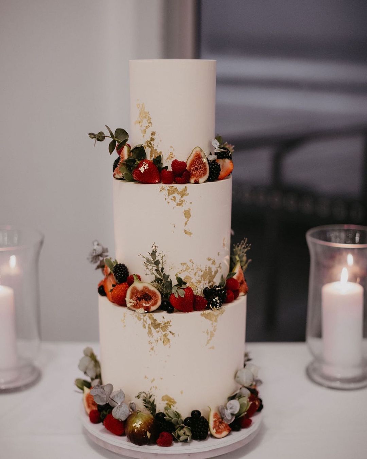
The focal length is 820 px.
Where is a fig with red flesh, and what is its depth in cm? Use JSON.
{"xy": [142, 297], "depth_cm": 121.4}
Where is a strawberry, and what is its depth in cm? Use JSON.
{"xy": [182, 296], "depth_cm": 120.8}
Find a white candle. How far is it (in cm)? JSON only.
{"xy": [342, 327], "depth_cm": 145.3}
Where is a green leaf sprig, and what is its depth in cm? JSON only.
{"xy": [158, 271], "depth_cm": 121.7}
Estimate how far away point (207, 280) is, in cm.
125.7
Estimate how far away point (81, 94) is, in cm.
185.1
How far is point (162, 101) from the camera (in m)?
1.206
